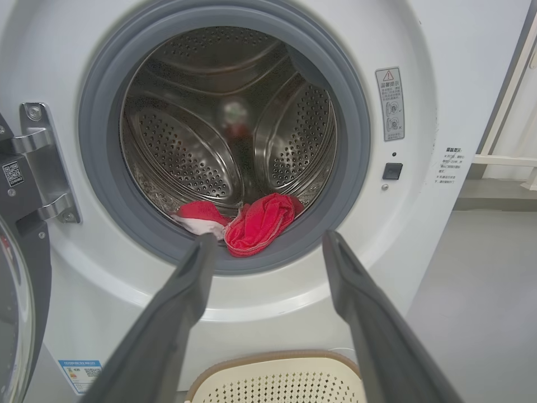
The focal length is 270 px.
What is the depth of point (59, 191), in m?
0.296
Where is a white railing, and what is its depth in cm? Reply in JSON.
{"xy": [518, 154], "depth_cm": 134.1}
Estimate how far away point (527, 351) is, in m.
0.618
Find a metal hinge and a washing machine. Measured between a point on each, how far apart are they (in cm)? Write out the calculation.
Metal hinge: pixel (34, 144), depth ≈ 25.4 cm
Washing machine: pixel (108, 111), depth ≈ 26.9 cm
Difference in the image plane ≈ 7.6 cm
Depth difference = 26.9 - 25.4 = 1.5 cm
Distance = sqrt(difference in the image plane^2 + depth difference^2) = sqrt(7.6^2 + 1.5^2) = 7.7 cm
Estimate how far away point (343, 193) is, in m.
0.345
